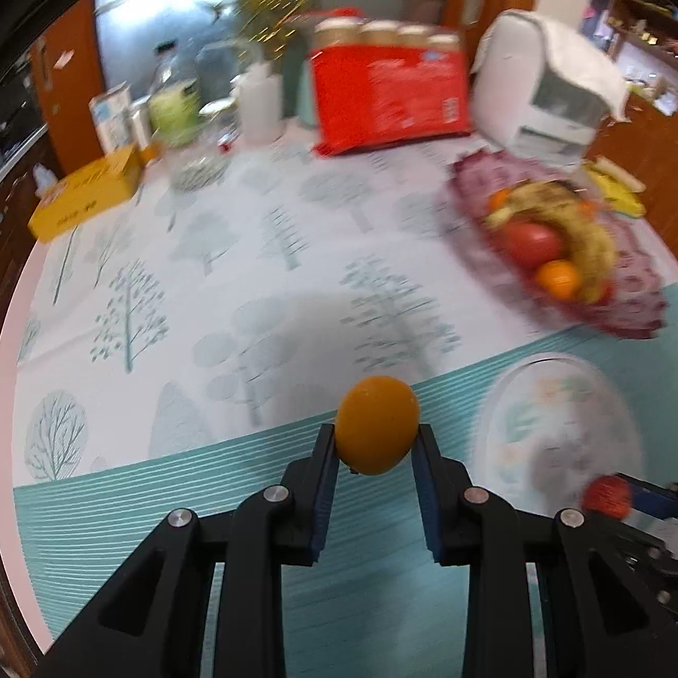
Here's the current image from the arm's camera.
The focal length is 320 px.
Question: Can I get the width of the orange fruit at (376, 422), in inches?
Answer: 1.1in

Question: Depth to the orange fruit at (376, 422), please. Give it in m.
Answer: 0.104m

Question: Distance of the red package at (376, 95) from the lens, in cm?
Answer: 31.7cm

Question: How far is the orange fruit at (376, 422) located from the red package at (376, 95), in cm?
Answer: 41.7cm

